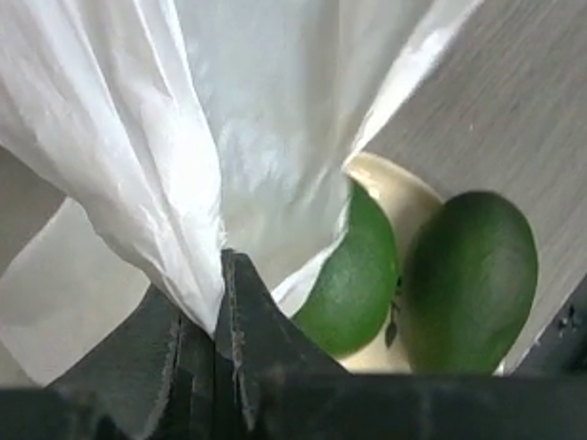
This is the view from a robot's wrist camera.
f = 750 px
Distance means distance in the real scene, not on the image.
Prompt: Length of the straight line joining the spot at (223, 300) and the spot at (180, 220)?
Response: 0.6 inches.

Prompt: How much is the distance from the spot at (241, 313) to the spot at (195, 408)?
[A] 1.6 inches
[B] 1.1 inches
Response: [B]

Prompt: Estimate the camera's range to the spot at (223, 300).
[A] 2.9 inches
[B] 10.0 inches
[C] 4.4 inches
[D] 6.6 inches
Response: [C]

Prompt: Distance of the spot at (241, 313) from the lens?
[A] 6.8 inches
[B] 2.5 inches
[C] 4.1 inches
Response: [C]

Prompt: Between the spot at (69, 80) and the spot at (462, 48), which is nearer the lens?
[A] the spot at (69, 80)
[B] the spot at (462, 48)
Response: [A]

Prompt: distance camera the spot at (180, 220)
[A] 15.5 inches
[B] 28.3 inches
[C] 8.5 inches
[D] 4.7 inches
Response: [D]

